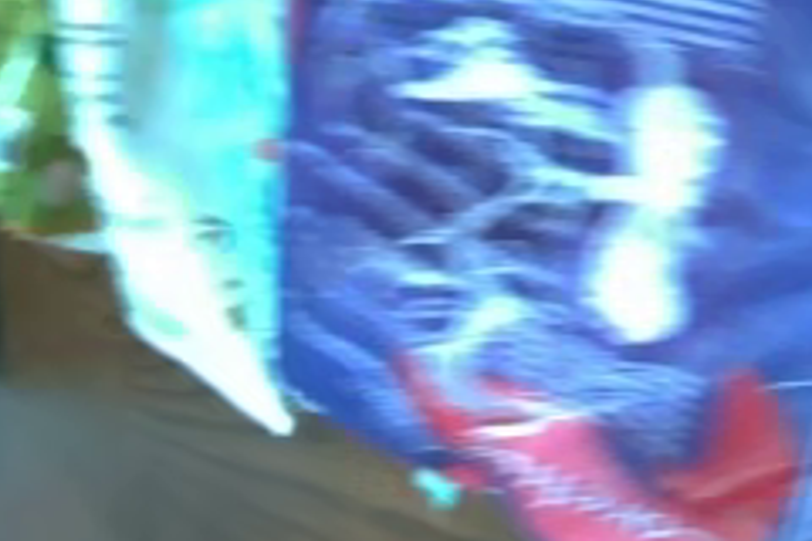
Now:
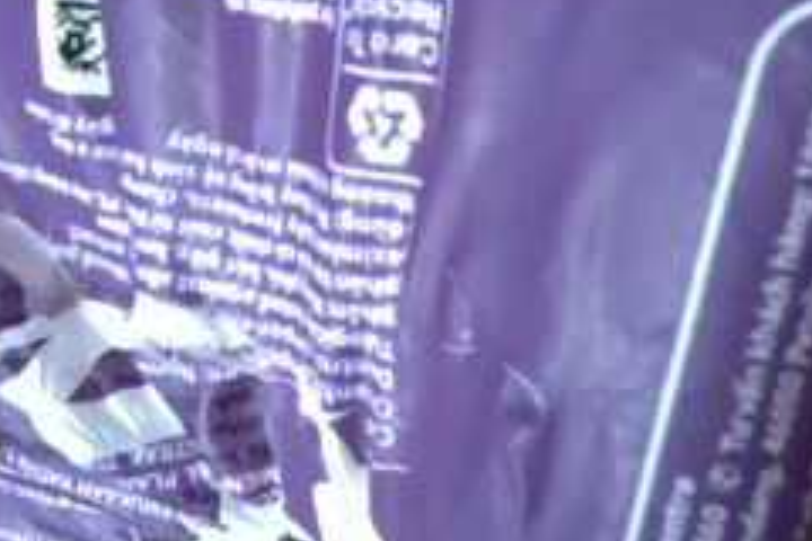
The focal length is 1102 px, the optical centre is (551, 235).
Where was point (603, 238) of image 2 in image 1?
out of view
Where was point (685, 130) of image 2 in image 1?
out of view
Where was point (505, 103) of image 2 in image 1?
out of view
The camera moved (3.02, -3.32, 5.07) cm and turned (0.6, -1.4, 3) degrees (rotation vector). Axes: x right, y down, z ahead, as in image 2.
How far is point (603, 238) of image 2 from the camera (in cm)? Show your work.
Same point in image 1: out of view, so can't triangulate
Depth by eye ~ 5.9 cm
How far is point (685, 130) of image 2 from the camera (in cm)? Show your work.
Same point in image 1: out of view, so can't triangulate
Depth by eye ~ 5.5 cm
